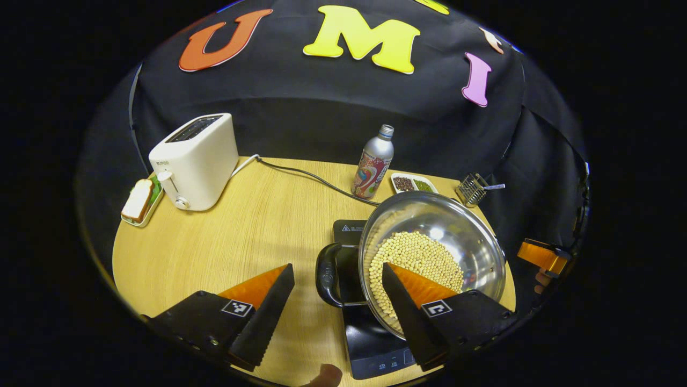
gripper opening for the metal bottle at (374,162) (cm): 5.7
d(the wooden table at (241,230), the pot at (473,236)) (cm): 41.1
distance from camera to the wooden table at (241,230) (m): 0.261
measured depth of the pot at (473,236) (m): 0.234
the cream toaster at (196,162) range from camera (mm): 198
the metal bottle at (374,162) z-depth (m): 0.311
